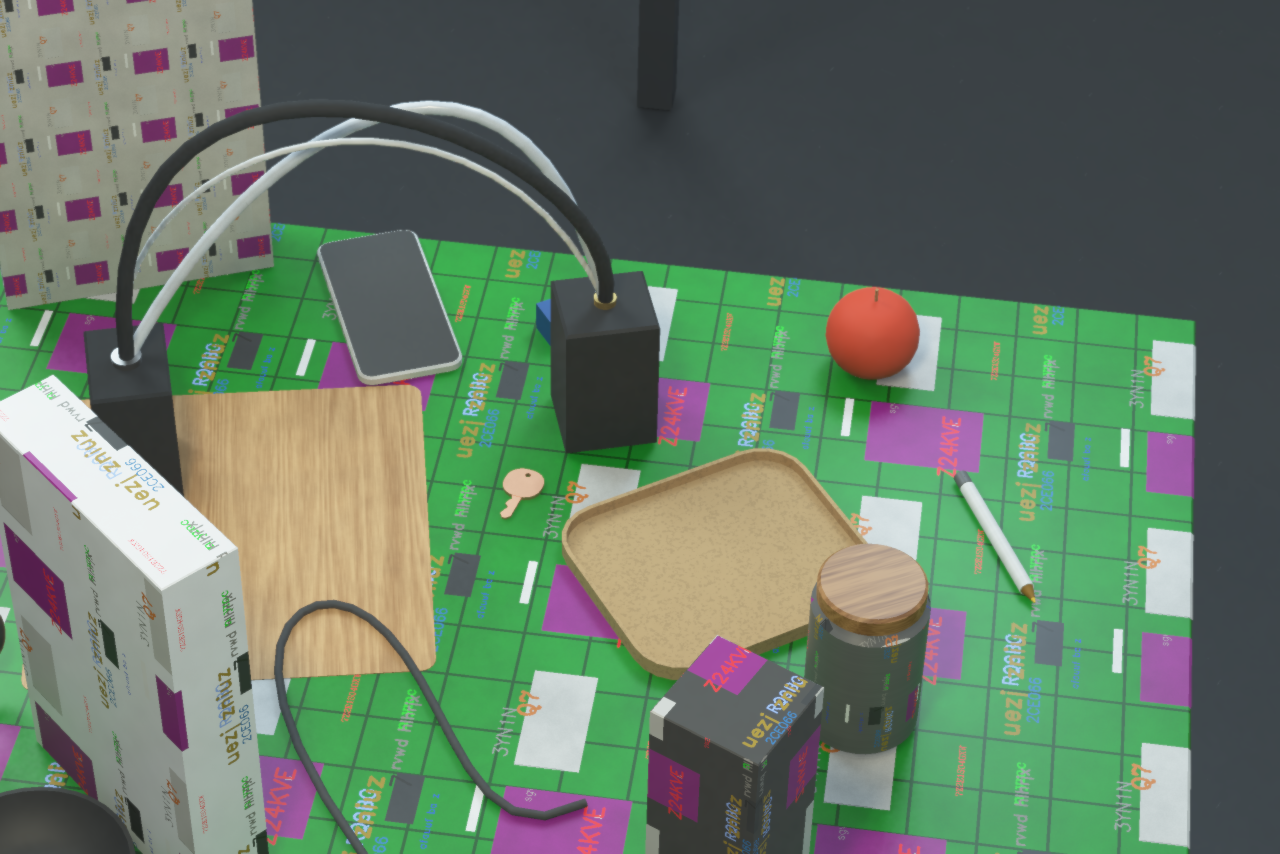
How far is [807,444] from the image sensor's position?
2137 millimetres

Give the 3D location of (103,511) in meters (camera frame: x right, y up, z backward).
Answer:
(-0.296, -0.047, -1.671)

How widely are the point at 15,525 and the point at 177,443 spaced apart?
0.915 ft

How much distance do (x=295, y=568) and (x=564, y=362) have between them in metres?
0.230

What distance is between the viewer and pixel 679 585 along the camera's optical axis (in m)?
2.030

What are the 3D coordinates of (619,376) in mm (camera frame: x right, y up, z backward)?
(-14, 35, -2082)

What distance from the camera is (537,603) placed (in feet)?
6.626

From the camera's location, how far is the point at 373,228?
11.402 feet

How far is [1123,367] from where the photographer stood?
86.74 inches

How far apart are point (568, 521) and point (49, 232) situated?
1.470ft

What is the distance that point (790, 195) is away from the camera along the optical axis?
3534mm

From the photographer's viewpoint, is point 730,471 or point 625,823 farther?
point 730,471

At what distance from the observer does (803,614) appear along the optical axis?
2013 millimetres

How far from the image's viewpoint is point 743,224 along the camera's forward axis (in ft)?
11.462

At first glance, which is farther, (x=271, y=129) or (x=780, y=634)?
(x=271, y=129)

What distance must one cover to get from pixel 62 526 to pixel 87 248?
21.28 inches

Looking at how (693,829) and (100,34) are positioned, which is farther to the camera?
(100,34)
